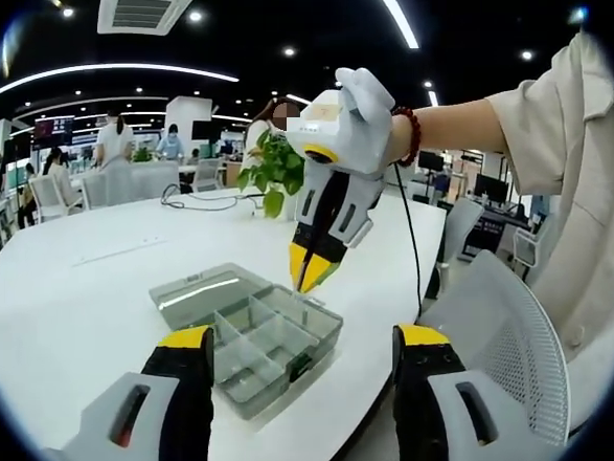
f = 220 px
true distance the surface at 401,57 to the surface at 402,138:
415.8 cm.
true distance the surface at 317,287 to the surface at 120,254:
47.1 cm.
true distance the surface at 236,292 to the surface at 458,220:
141.2 cm.
camera-to-surface at 226,119 distance:
529.9 cm.
the surface at 120,254 vs the surface at 458,220 nearer:
The surface at 120,254.
lens-to-surface at 317,287 distance:
39.7 cm.
depth reading for the surface at 401,57:
269.1 cm.
the surface at 402,138 distance from lens:
18.3 cm.
